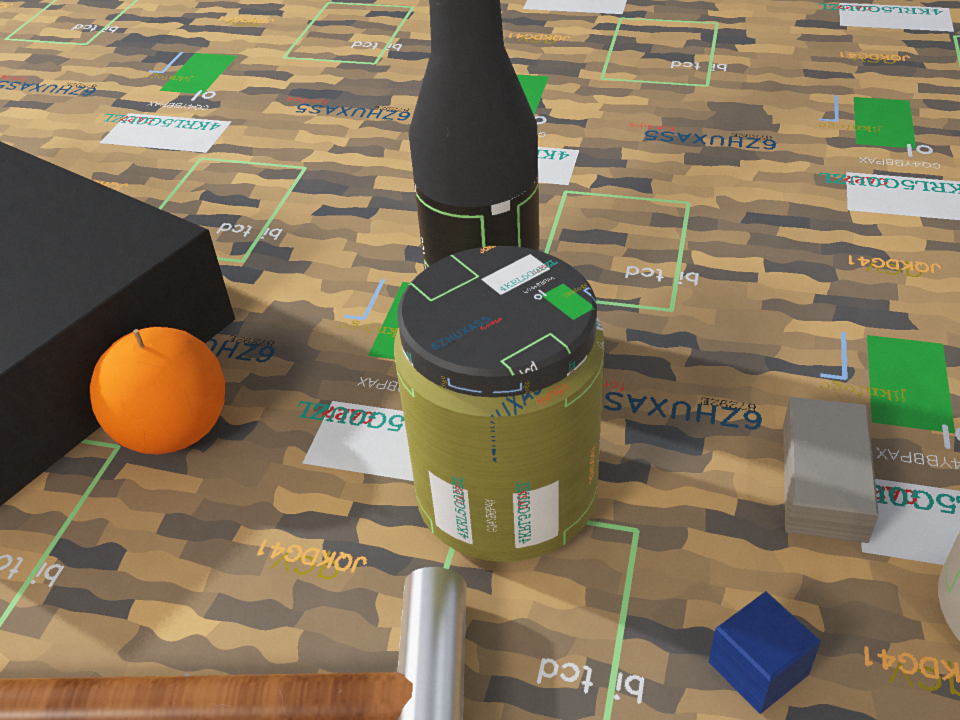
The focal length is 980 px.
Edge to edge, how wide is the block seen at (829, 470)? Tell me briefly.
Somewhere near 0.039 m.
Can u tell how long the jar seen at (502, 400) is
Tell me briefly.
It's about 0.139 m long.
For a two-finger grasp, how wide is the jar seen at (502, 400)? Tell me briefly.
I'd say 0.082 m.
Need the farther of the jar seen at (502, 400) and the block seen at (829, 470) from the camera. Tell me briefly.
I think the block.
